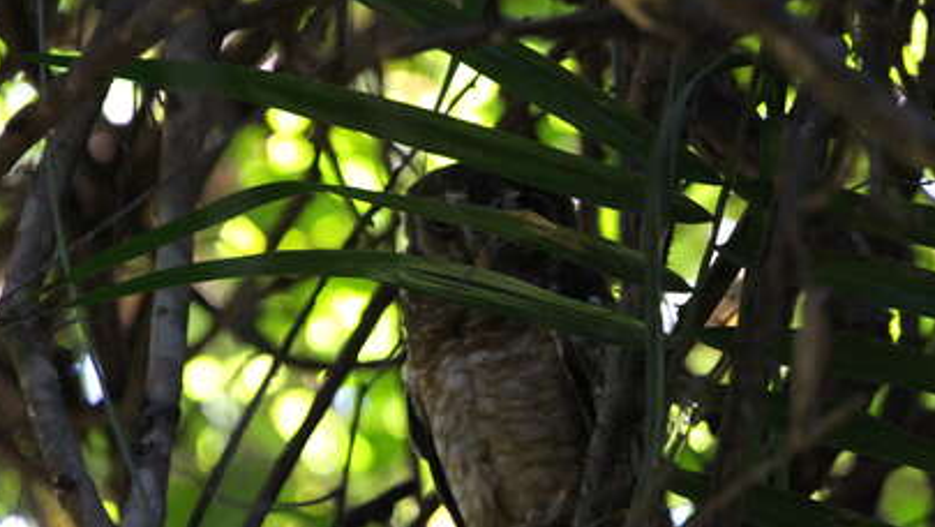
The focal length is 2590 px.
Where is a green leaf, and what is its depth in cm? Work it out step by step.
Position in the image: (405, 130)
Edges: (35, 56), (705, 213)
Size in pixels = sqrt((705 - 35)^2 + (213 - 56)^2) = 688 px
True size: about 40.0 cm
Distance = focal length * true size / size in pixels = 2590 * 40.0 / 688 = 150.6 cm
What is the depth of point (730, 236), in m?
1.478
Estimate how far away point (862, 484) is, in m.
2.171
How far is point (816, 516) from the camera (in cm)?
151.7
